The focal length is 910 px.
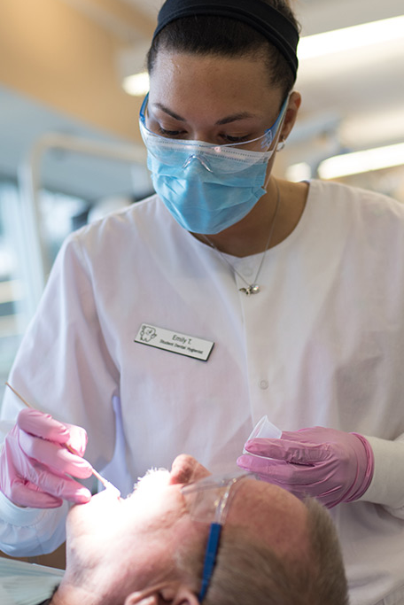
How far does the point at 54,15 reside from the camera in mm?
4373

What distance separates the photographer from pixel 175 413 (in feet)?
4.87

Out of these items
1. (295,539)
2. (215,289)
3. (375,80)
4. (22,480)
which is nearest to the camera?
(295,539)

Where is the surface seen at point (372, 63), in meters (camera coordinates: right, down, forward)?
(1.10, -1.54, 5.73)

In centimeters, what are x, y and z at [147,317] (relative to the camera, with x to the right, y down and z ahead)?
(-9, 2, 155)

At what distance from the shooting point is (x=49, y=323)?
5.15 ft

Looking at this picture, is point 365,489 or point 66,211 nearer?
point 365,489

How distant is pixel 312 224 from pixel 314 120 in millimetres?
2153

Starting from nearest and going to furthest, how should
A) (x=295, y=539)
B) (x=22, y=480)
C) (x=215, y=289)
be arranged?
1. (x=295, y=539)
2. (x=22, y=480)
3. (x=215, y=289)

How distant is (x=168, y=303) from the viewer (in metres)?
1.56

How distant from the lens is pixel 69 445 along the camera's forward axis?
130 cm

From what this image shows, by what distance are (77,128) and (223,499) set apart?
373 centimetres

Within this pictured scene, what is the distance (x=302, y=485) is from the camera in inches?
50.7

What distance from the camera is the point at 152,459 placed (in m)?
1.50

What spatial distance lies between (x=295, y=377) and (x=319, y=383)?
0.13 feet

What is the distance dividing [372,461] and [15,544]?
21.7 inches

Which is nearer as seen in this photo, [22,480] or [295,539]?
[295,539]

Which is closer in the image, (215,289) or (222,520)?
(222,520)

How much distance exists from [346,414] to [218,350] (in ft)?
0.76

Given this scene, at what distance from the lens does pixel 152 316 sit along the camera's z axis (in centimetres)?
155

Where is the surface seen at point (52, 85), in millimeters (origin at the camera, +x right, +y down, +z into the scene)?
(-715, -1038, 4262)

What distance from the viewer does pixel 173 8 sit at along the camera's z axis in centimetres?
147

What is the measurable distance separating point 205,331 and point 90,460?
11.6 inches
